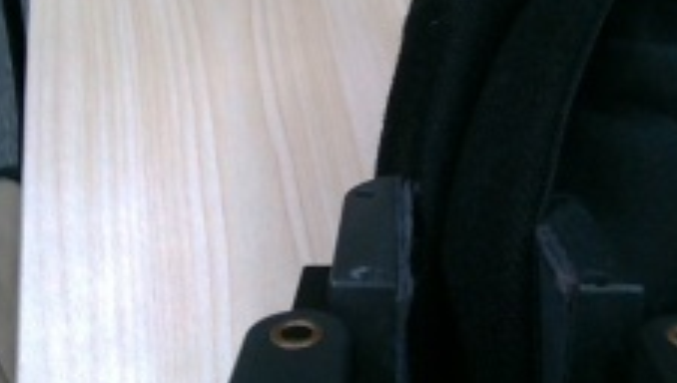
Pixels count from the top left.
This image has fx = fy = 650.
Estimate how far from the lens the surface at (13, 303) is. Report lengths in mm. 291
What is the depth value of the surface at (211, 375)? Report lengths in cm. 18.4
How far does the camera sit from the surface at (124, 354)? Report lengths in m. 0.187
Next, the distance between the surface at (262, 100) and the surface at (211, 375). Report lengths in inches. 3.7
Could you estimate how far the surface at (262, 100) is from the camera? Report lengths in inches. 9.0
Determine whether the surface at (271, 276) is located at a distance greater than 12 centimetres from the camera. Yes.
